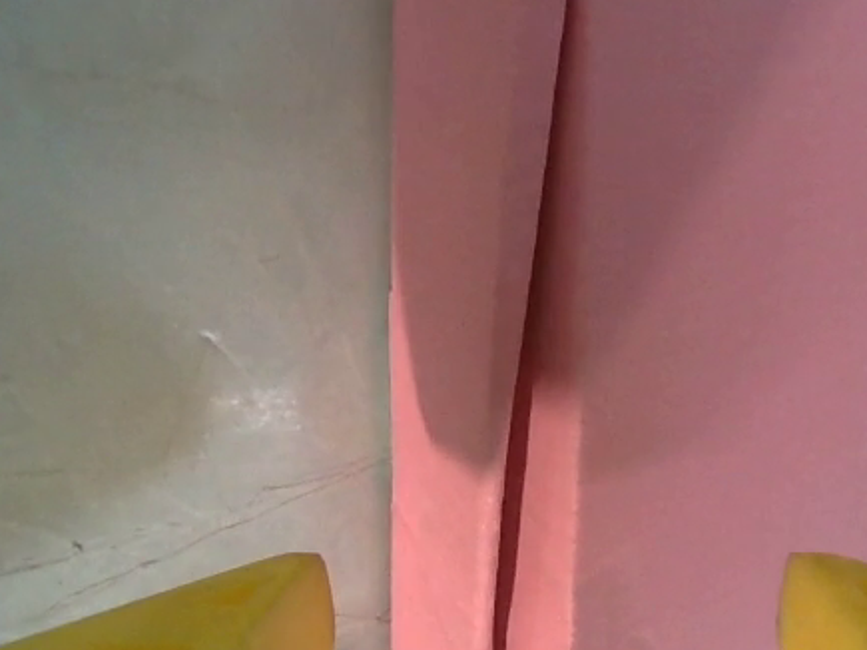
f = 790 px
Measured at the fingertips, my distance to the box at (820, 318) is 59mm.
